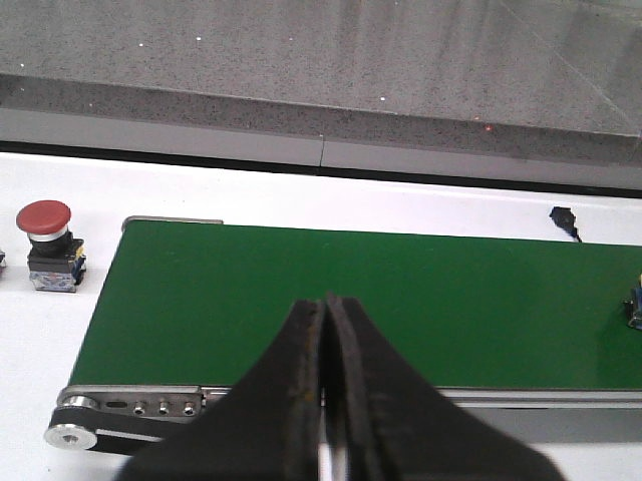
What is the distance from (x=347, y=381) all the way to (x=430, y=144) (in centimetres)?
54.2

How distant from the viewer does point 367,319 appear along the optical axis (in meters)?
0.097

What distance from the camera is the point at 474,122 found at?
1.885 ft

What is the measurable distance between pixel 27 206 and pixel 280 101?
26.9 cm

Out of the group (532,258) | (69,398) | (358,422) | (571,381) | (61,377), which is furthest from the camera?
(532,258)

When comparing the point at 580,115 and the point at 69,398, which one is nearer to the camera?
the point at 69,398

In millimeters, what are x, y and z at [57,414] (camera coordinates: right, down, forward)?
(-145, 106, 273)

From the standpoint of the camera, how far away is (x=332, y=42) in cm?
71.1

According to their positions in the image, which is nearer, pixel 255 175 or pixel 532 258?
pixel 532 258

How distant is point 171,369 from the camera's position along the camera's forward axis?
306 millimetres

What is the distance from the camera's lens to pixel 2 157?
0.560m

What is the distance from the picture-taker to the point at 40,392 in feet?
1.178

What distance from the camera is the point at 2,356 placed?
37.7 cm

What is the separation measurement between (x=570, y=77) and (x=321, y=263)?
0.542 metres

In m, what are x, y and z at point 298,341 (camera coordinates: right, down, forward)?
(-0.004, 0.022, 0.089)

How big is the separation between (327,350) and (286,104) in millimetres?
475

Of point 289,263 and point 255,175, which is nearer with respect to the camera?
point 289,263

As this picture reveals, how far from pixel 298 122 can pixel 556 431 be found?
388 mm

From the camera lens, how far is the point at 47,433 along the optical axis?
27.0cm

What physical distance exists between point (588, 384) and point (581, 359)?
21 mm

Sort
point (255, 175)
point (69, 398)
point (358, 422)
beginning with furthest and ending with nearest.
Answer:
point (255, 175) > point (69, 398) > point (358, 422)

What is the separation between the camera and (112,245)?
48.2 cm

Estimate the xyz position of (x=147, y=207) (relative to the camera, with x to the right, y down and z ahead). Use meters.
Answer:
(-0.185, -0.013, 0.528)
